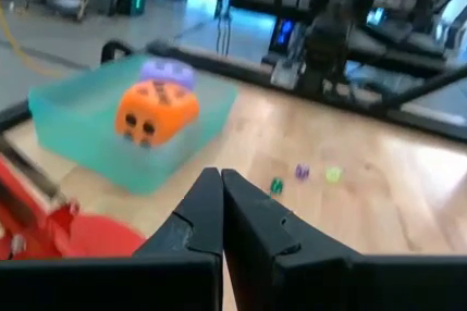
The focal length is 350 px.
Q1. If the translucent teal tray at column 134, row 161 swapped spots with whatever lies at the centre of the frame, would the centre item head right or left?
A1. left

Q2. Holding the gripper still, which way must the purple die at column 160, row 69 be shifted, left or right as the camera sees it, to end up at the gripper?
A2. right

